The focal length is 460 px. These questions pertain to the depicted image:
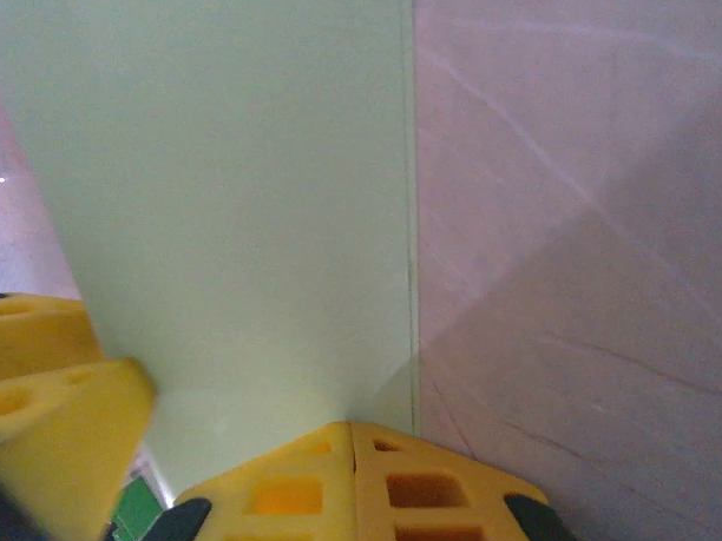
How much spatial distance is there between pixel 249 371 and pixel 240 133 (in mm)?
49

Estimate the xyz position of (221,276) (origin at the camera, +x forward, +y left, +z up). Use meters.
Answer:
(0.088, 0.027, -0.001)

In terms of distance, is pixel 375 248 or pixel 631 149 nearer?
pixel 631 149

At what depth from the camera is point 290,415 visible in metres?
0.096

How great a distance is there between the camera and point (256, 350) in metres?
0.092

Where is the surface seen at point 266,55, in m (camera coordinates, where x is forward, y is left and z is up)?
(0.064, 0.013, 0.030)

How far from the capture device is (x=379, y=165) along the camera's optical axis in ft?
0.202

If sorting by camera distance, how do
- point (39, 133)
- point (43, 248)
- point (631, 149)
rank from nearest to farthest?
point (631, 149) < point (39, 133) < point (43, 248)

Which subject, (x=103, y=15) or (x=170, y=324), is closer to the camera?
(x=103, y=15)

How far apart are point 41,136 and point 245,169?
56 mm

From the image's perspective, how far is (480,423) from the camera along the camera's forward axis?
6.9cm

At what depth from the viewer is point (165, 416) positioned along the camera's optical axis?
0.125 m

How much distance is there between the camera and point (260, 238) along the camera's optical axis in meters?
0.080

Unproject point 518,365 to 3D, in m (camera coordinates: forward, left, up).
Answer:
(0.061, -0.021, -0.012)

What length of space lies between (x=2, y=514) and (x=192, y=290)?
0.051 m

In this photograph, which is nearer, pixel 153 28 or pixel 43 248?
pixel 153 28

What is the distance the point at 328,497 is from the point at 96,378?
0.065 meters

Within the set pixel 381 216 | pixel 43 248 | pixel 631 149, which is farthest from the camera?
pixel 43 248

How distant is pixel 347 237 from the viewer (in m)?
0.070

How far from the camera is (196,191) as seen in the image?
0.271 feet

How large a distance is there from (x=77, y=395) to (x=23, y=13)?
2.93 inches

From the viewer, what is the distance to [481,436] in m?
0.070

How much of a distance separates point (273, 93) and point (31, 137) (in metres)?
0.068
